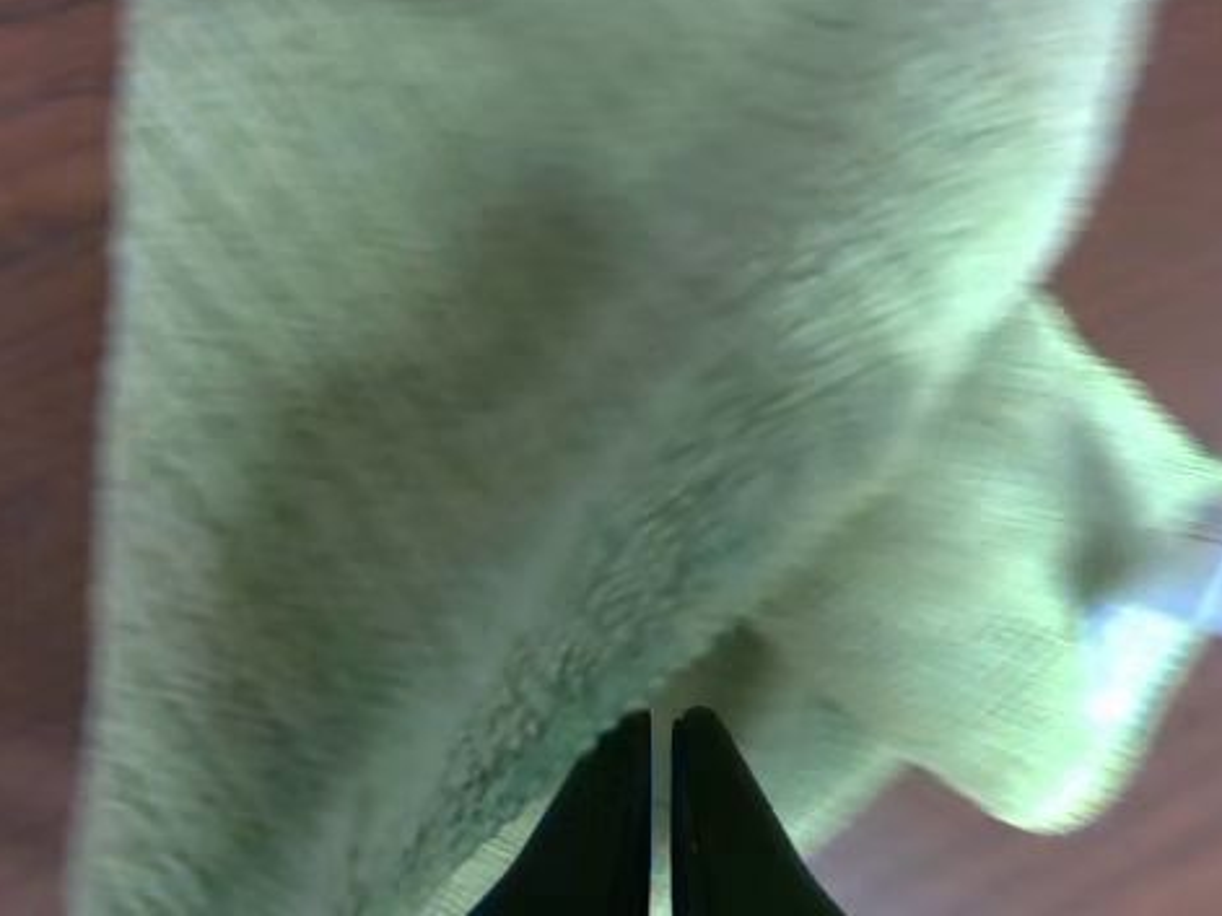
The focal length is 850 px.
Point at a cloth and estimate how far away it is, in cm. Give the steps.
Pixel: (623, 421)
Edges: (105, 448), (1197, 448)
Size in the image = 1197 - 105 = 1092 px
True size ≈ 16.9 cm
Depth = focal length · true size / size in the image = 850 · 16.9 / 1092 = 13.2 cm
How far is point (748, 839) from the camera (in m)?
0.06
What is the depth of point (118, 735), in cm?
11.6
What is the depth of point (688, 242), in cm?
13.0
